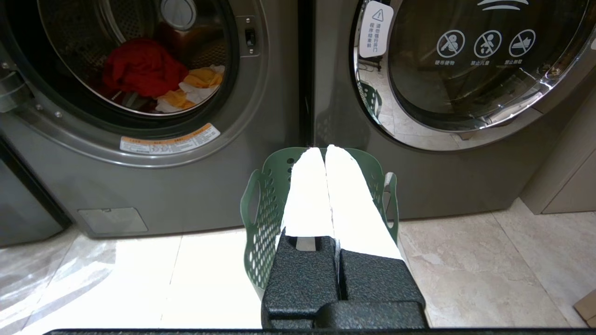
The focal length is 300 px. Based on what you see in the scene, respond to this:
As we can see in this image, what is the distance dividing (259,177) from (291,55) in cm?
26.6

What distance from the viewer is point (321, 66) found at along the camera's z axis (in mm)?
629

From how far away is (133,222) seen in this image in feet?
2.820

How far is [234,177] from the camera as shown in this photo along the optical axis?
80.2 cm

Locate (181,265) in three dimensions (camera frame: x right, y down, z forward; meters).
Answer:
(-0.334, 0.276, 0.850)

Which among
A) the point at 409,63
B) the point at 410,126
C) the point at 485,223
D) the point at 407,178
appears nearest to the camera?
the point at 409,63

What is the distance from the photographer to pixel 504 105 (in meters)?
0.688

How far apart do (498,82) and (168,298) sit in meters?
0.948

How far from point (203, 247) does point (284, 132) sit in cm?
43.3

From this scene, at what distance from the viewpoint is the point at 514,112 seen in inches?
27.24

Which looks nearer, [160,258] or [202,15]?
[160,258]

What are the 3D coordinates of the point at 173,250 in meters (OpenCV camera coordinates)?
(-0.372, 0.242, 0.886)

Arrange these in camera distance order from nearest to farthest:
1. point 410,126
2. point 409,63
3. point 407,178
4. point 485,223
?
point 409,63
point 410,126
point 407,178
point 485,223

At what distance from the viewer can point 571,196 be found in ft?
3.038

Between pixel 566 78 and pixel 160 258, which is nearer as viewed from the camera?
pixel 566 78

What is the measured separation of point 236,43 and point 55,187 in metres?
0.588

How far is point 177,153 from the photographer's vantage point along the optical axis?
2.427 feet

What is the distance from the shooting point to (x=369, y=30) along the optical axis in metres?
0.559

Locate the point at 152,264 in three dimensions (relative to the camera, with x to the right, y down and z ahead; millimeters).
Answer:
(-419, 274, 851)

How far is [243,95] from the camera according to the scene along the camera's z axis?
0.681 metres

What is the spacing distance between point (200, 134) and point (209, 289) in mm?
408

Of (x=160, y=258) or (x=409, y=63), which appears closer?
(x=409, y=63)

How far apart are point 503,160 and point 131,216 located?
3.382 feet
